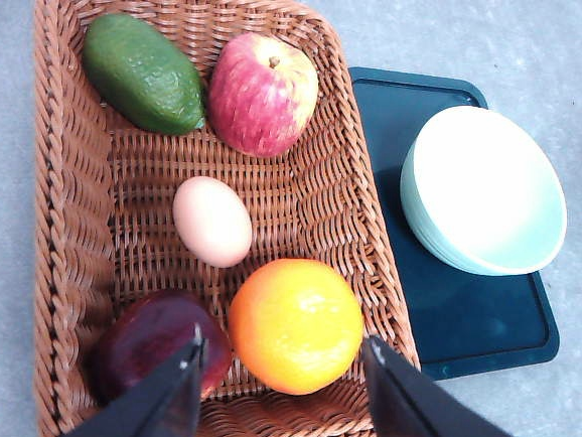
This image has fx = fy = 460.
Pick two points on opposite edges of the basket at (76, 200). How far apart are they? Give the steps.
True span ≈ 20.2 cm
Edges: (36, 223), (368, 153)
Span in pixels = √((368 - 36)² + (223 - 153)²) = 339 px
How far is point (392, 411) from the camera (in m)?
0.100
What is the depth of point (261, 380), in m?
0.255
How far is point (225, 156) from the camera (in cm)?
33.2
